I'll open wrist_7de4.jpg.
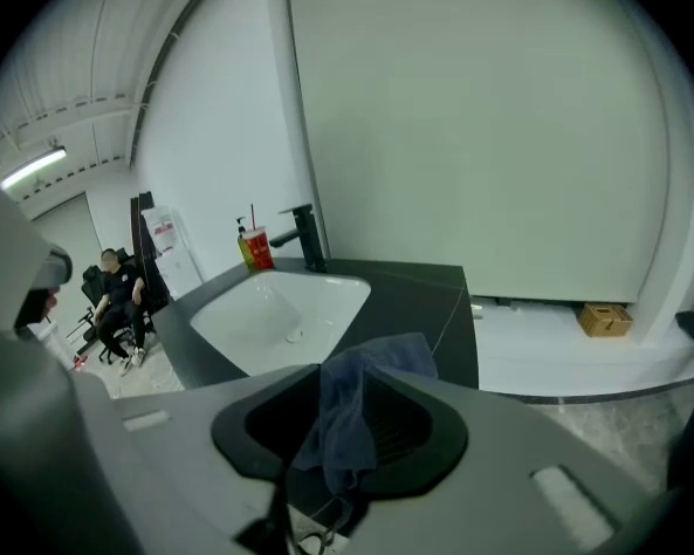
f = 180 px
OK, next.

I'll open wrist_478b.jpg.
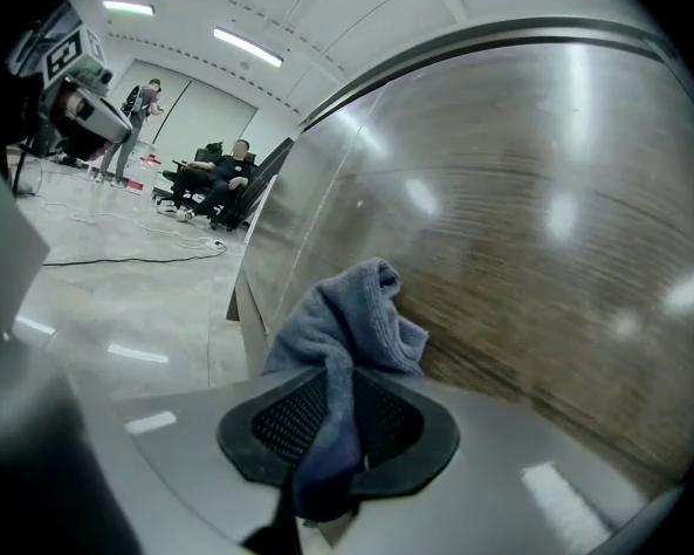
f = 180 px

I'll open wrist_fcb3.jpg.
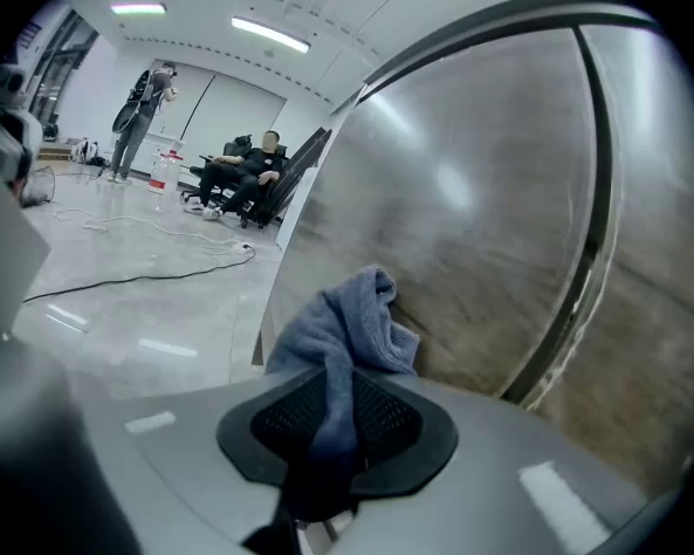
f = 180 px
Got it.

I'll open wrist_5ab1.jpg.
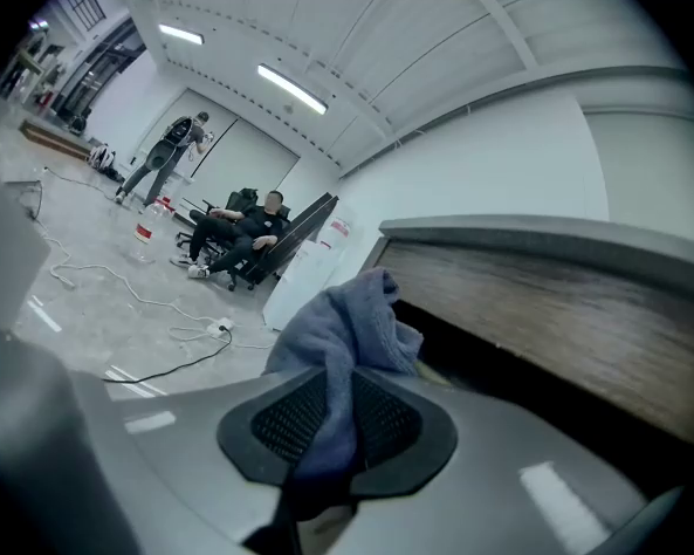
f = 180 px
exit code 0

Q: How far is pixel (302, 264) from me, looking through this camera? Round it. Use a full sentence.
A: Pixel (302, 264) is at a depth of 140 cm.
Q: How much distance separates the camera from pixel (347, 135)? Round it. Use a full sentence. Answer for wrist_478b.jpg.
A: The camera is separated from pixel (347, 135) by 23 cm.
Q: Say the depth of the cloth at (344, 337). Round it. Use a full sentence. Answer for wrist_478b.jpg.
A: The estimated depth of the cloth at (344, 337) from the camera is 10 cm.
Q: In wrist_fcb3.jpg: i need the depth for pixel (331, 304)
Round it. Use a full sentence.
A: As far as I can tell, pixel (331, 304) is 11 cm from the camera.
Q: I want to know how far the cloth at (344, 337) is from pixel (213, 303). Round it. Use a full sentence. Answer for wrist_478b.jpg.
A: The vector from the cloth at (344, 337) to pixel (213, 303) has a length of 68 cm.
